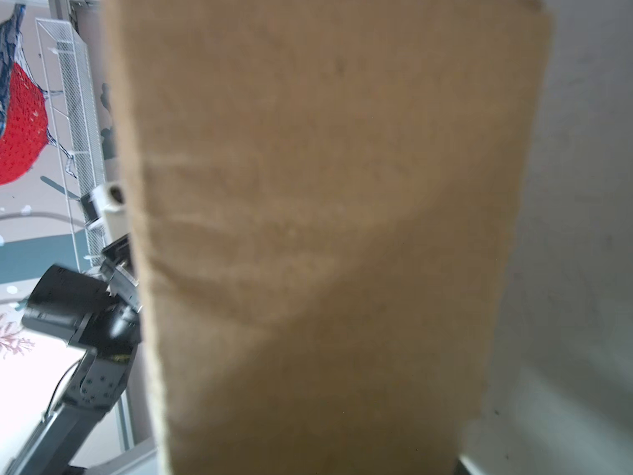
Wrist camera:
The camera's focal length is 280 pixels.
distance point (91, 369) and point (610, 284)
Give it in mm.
Just about 452 mm.
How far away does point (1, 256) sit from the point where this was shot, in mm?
618 mm from the camera.
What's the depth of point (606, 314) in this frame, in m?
About 0.078 m.
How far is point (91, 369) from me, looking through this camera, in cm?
Looks like 33.4 cm.
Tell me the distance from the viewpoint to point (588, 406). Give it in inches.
I'd estimate 3.4 in.
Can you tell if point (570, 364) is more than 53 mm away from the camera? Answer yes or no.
yes
